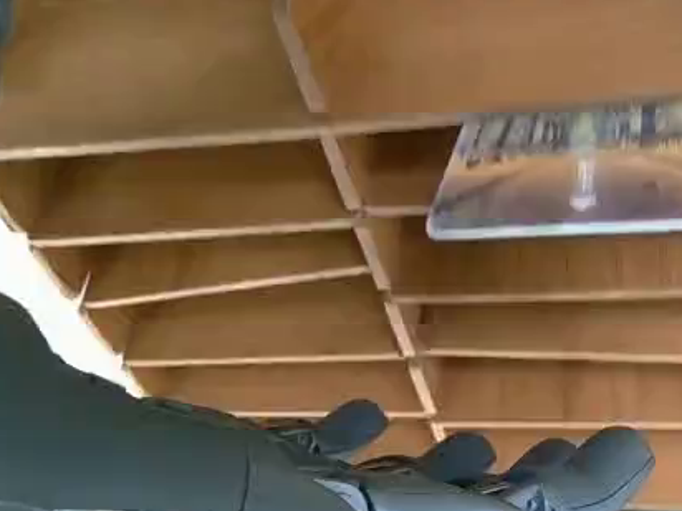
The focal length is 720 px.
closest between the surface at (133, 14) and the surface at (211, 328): The surface at (133, 14).
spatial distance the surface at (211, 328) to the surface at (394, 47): 0.123 m.
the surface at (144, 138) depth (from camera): 0.180 m.
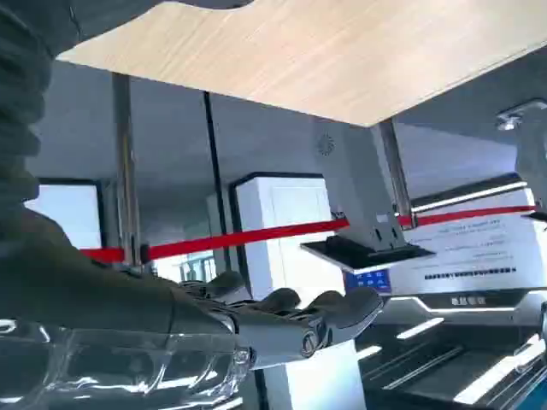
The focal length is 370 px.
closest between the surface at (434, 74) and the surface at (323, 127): The surface at (434, 74).
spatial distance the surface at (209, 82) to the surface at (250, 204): 3.278 m.
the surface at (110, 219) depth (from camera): 2.978 m.
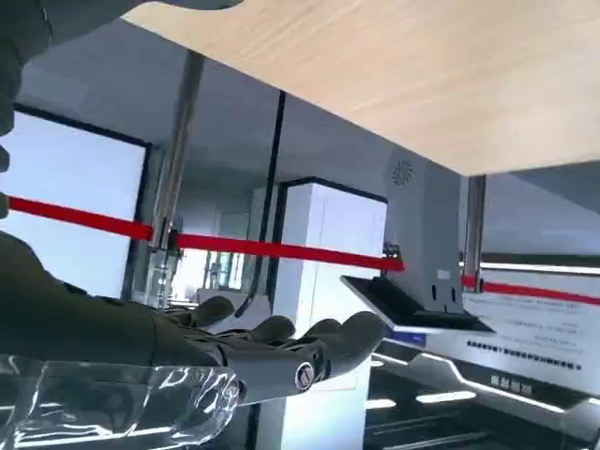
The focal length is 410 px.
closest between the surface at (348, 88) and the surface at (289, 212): The surface at (348, 88).
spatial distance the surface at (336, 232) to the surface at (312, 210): 0.313 m.
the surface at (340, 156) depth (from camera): 2.931 m.
